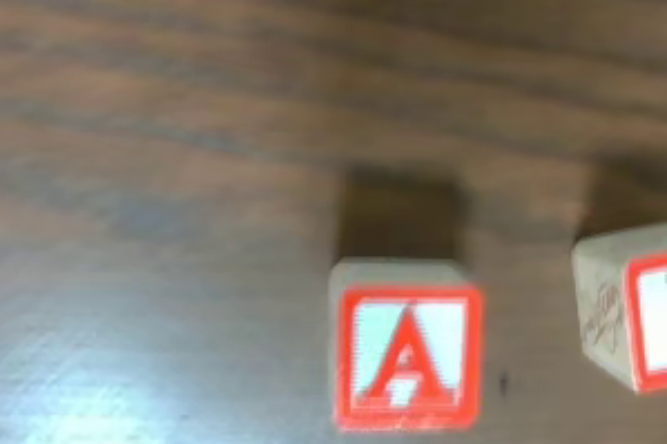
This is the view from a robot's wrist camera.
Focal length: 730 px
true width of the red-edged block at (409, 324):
3 cm
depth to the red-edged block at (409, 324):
15 cm
